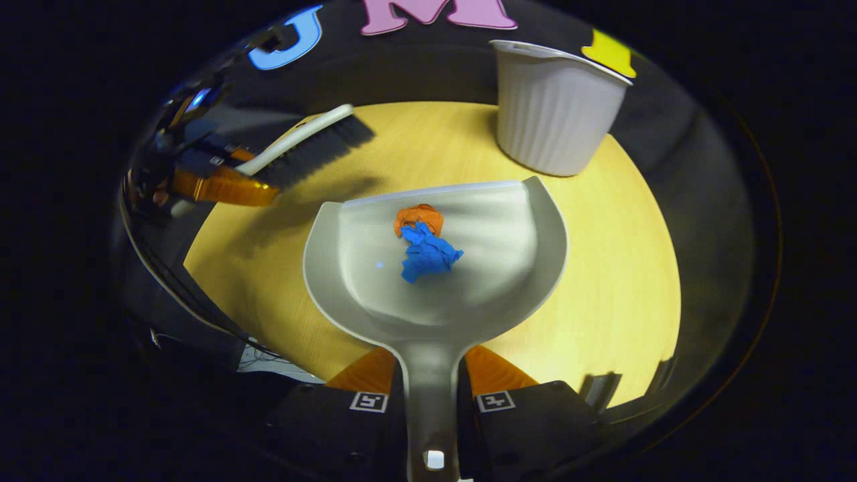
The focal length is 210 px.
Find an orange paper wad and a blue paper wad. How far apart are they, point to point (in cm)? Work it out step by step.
Orange paper wad: pixel (418, 217), depth ≈ 18.4 cm
Blue paper wad: pixel (429, 254), depth ≈ 17.5 cm
Difference across the image ≈ 3.7 cm
Depth difference = 18.4 − 17.5 = 0.9 cm
Total distance = √(difference across the image² + depth difference²) = √(3.7² + 0.9²) = 3.8 cm
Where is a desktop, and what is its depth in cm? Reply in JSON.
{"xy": [603, 268], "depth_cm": 19.2}
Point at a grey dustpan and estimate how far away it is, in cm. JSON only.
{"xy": [496, 268], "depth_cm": 16.4}
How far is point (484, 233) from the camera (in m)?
0.176
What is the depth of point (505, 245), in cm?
16.8
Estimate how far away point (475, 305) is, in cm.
15.5
